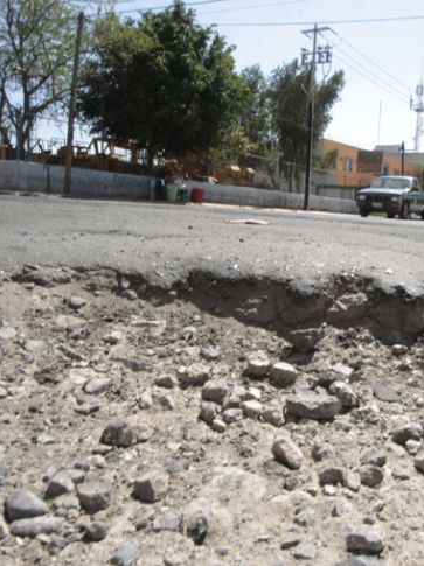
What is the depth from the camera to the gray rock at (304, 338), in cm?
317.6
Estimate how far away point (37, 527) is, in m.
1.922
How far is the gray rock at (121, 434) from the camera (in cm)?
234.8
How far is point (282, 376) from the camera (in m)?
2.893
